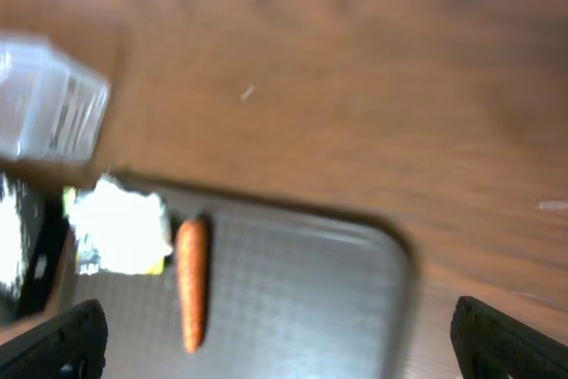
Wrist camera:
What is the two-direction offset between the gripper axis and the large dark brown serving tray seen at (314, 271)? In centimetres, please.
It's 3.9 centimetres right and 12.9 centimetres down in the gripper's frame.
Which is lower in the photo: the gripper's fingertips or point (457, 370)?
In the photo, point (457, 370) appears lower than the gripper's fingertips.
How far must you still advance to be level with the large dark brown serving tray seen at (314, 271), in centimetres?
20.2 centimetres or so.
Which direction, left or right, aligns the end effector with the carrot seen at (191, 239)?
It's left for the carrot seen at (191, 239).
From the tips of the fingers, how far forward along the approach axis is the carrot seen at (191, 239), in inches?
9.4 inches.
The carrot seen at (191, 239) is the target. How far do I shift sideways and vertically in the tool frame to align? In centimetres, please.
The sideways and vertical offset from the gripper's axis to the carrot seen at (191, 239) is 8.2 centimetres left and 11.8 centimetres down.
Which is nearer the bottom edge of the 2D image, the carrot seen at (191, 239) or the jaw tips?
The jaw tips are nearer the bottom of the 2D image than the carrot seen at (191, 239).
